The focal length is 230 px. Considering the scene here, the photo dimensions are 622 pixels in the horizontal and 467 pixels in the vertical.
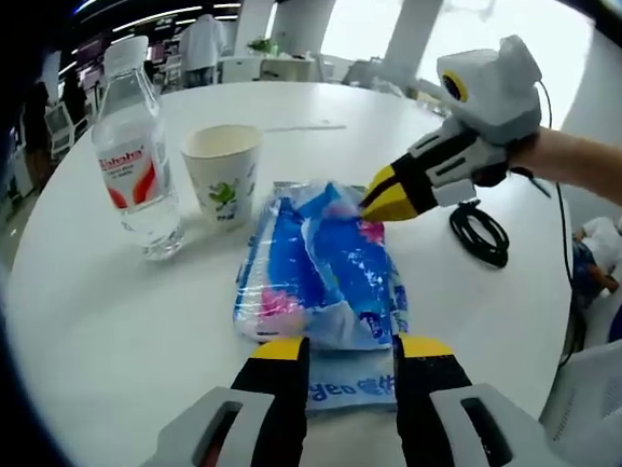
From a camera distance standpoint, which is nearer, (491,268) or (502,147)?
(502,147)

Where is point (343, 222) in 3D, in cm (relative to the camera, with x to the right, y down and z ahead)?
(2.7, -0.9, 19.3)

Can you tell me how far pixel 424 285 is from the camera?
19.3cm

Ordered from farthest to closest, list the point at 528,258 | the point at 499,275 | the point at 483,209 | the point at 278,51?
the point at 278,51 → the point at 483,209 → the point at 528,258 → the point at 499,275

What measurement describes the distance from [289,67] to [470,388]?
3819mm

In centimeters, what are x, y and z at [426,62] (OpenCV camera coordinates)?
(124.7, -204.7, 186.1)

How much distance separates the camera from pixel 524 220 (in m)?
0.34

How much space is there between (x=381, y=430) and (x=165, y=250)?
218 millimetres

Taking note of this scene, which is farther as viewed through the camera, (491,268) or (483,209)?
(483,209)

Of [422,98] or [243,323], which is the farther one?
[422,98]

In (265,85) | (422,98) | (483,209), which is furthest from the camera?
(422,98)

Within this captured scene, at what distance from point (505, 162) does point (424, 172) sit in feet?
0.22

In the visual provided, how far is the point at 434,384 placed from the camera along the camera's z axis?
58 millimetres

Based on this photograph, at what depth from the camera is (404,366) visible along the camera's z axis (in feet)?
0.24

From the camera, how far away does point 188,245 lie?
0.626 ft

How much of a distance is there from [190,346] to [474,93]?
257 millimetres

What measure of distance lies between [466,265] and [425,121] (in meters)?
0.76

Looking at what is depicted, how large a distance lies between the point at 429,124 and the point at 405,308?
0.82 meters

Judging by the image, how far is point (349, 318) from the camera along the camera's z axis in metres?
0.12

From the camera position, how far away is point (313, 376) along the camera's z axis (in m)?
0.12

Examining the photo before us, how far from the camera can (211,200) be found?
0.584 feet

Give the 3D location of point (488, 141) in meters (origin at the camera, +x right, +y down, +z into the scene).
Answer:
(0.126, -0.070, 0.119)

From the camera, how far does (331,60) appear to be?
3.16 m
